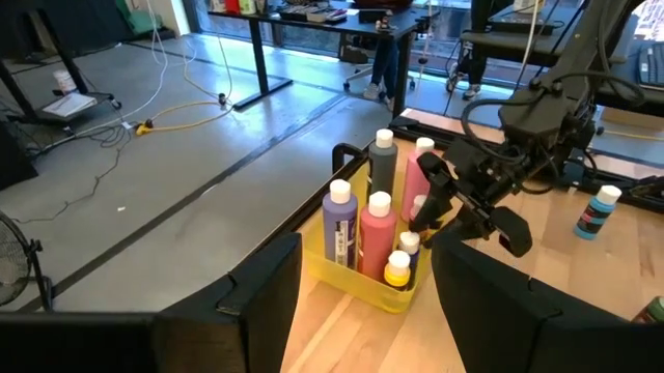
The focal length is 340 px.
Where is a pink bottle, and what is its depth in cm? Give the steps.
Location: (377, 217)
Opposite edges: (359, 235), (393, 237)
Span in pixels = √((393 − 359)² + (237 − 235)²) = 34 px
True span ≈ 4.6 cm
Depth = focal length × true span ÷ span in pixels = 340 × 4.6 ÷ 34 = 46.0 cm
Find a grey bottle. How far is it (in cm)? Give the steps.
Location: (384, 150)
Opposite edges: (369, 163), (396, 164)
Span in pixels = √((396 − 369)² + (164 − 163)²) = 27 px
True span ≈ 4.6 cm
Depth = focal length × true span ÷ span in pixels = 340 × 4.6 ÷ 27 = 57.9 cm
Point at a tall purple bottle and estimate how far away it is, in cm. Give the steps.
Location: (339, 201)
Opposite edges: (324, 224), (355, 224)
Span in pixels = 355 − 324 = 31 px
True span ≈ 4.3 cm
Depth = focal length × true span ÷ span in pixels = 340 × 4.3 ÷ 31 = 47.2 cm
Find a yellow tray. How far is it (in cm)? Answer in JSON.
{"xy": [390, 299], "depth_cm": 45.7}
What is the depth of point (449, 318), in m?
0.093
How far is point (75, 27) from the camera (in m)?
3.850
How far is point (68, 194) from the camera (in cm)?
205.7
